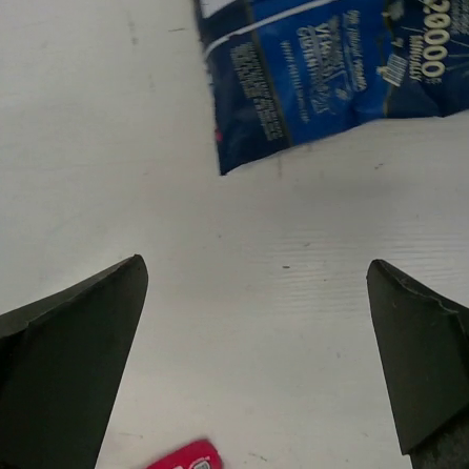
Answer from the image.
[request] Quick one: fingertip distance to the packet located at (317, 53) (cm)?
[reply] 12.2
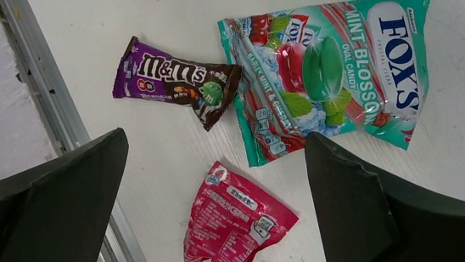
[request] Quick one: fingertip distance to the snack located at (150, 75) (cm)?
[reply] 17.0
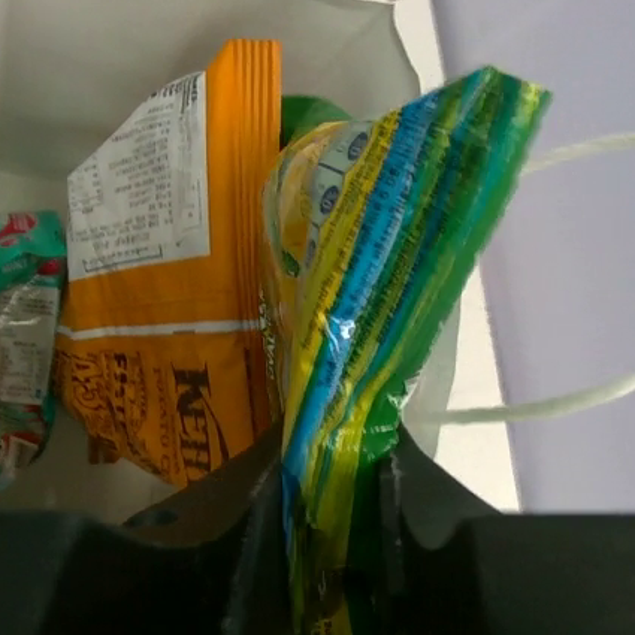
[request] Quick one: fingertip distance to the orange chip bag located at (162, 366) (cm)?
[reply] 8.5
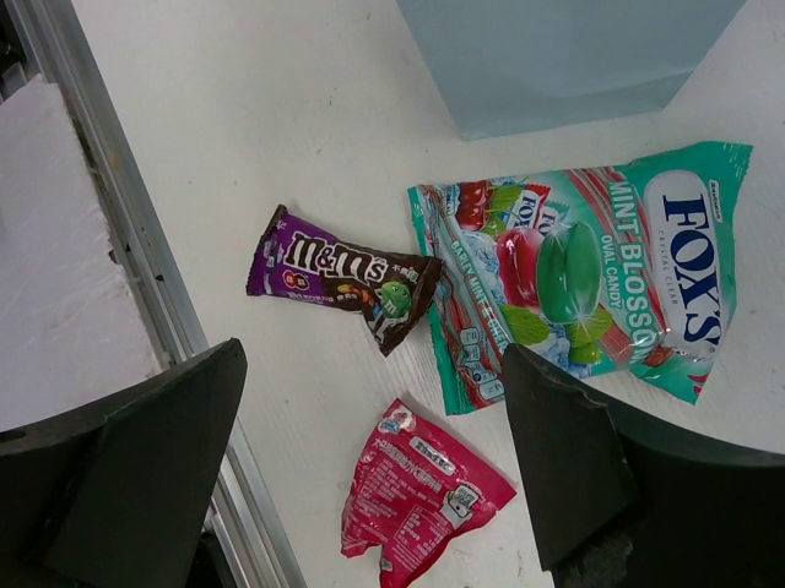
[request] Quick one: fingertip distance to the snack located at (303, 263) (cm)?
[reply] 15.2
